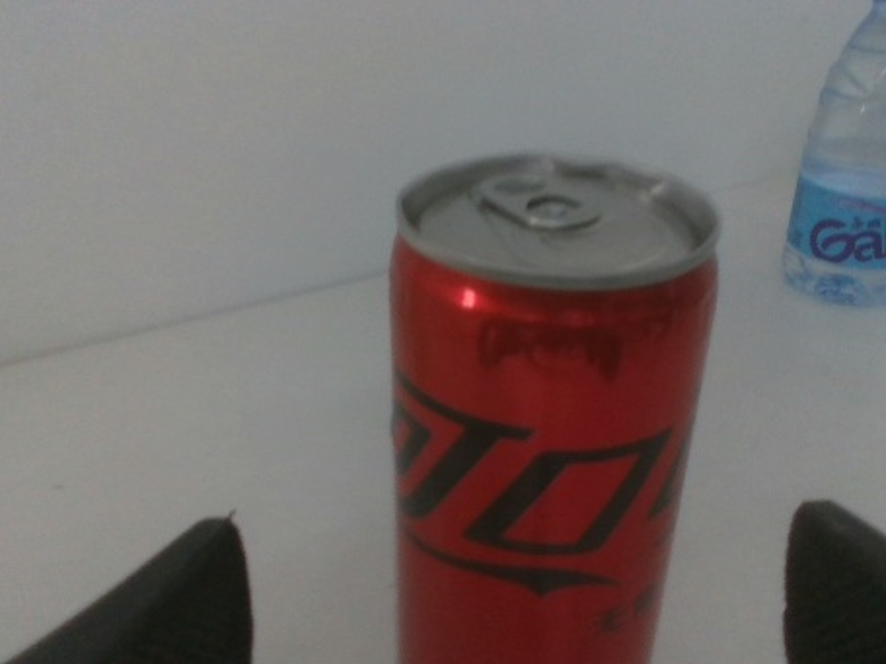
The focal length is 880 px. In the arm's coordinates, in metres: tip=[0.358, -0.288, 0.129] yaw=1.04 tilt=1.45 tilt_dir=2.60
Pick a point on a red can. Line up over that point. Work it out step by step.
Red can: at (544, 448)
Spot straight below the gripper: below the image
Offset right in the image: about 0.008 m
Offset up in the image: about 0.044 m
Image right, in the arm's axes = (cos(yaw), sin(yaw)) = (cos(1.04), sin(1.04)) = (0.506, 0.862)
Image up, in the arm's axes = (-sin(yaw), cos(yaw)) = (-0.862, 0.506)
Move = offset right * image right + offset up * image up = 0.008 * (0.506, 0.862) + 0.044 * (-0.862, 0.506) = (-0.034, 0.029) m
Goal = tip + move = (0.358, -0.288) + (-0.034, 0.029) = (0.324, -0.259) m
Distance to move = sqrt((-0.034)^2 + 0.029^2) = 0.045 m
Lined up before the move (within 0.02 m)? 0.045 >= 0.02, so no
